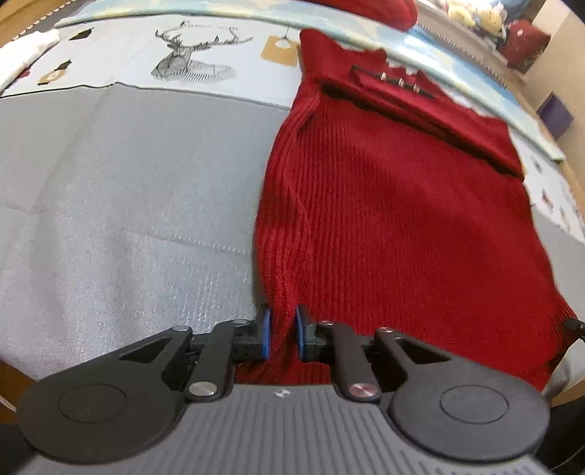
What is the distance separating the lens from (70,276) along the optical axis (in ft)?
0.54

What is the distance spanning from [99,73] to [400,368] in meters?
0.48

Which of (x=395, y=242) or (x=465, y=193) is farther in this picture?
(x=465, y=193)

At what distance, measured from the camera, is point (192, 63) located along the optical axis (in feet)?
1.05

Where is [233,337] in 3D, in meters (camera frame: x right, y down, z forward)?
(-0.019, 0.034, 0.095)

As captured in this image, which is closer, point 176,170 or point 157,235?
point 157,235

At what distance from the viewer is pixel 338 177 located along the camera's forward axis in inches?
9.97

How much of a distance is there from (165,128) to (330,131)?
7.10 inches

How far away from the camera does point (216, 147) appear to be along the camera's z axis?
0.839 feet

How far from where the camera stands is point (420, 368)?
6.5 cm

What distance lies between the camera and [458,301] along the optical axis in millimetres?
225

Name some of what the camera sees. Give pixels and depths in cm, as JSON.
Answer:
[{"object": "deer drawing", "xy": [187, 60], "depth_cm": 32.0}, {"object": "grey cloth", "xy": [128, 204], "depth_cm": 20.6}, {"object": "dark red ribbed knit sweater", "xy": [395, 227], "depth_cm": 24.4}]

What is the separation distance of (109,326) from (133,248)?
0.06m

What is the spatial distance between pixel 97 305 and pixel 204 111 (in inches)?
9.10

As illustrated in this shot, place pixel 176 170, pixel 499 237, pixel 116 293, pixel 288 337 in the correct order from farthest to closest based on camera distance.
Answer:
pixel 499 237 → pixel 176 170 → pixel 116 293 → pixel 288 337

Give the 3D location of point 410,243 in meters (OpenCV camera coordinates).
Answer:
(0.119, 0.000, 0.240)

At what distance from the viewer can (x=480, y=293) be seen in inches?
9.29

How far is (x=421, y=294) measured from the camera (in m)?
0.22
